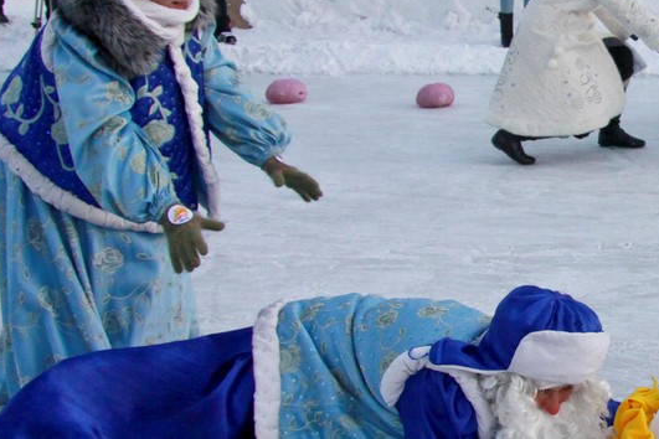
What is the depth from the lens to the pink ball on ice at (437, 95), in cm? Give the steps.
Edges: (415, 98), (454, 95)
True size parallel to the image plane ≈ 23.8 cm
Size in the image = sqrt((454 - 415)^2 + (98 - 95)^2) = 39 px
Focal length ≈ 1310 px
Depth = focal length * true size / size in the image = 1310 * 23.8 / 39 = 799.4 cm
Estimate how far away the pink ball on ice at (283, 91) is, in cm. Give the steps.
Edges: (265, 91), (307, 91)
True size parallel to the image plane ≈ 26.3 cm
Size in the image = 307 - 265 = 42 px
Depth = focal length * true size / size in the image = 1310 * 26.3 / 42 = 820.3 cm
